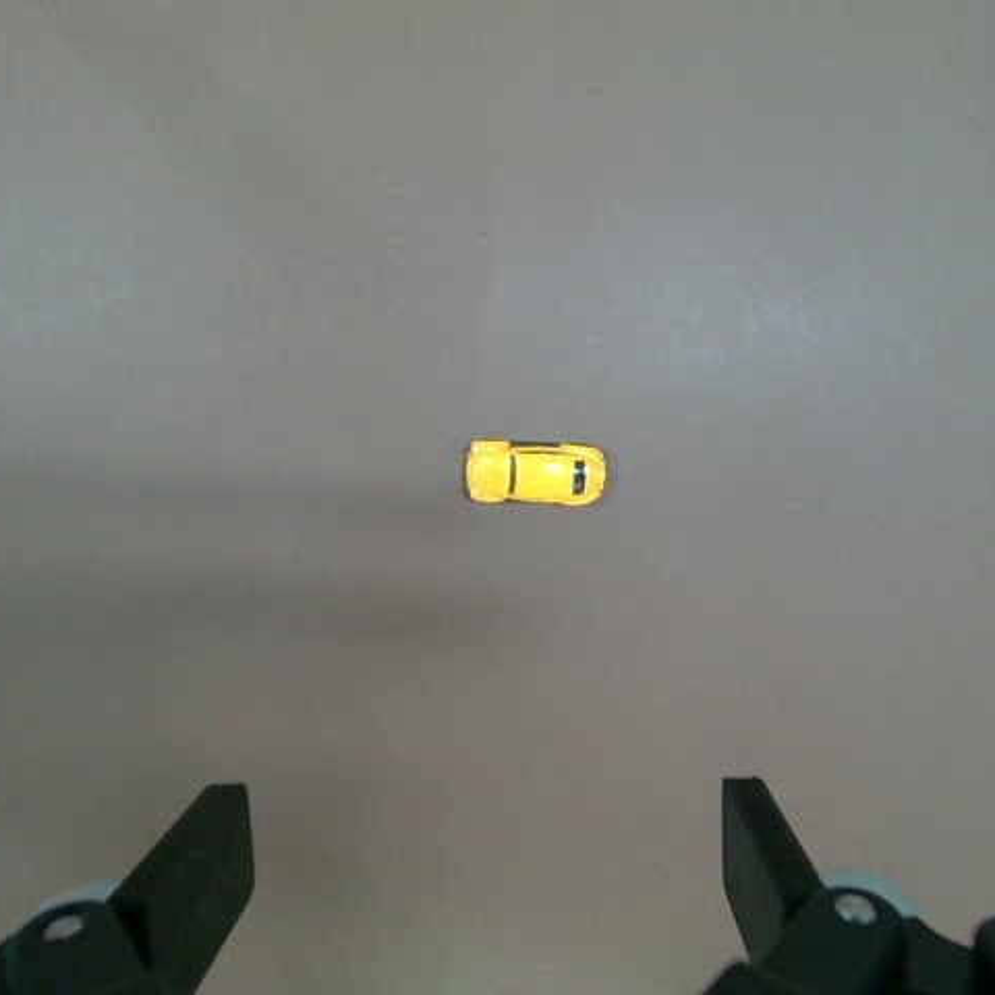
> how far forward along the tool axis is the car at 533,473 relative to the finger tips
42.9 cm
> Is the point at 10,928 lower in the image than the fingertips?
yes
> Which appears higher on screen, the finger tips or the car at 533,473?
the car at 533,473
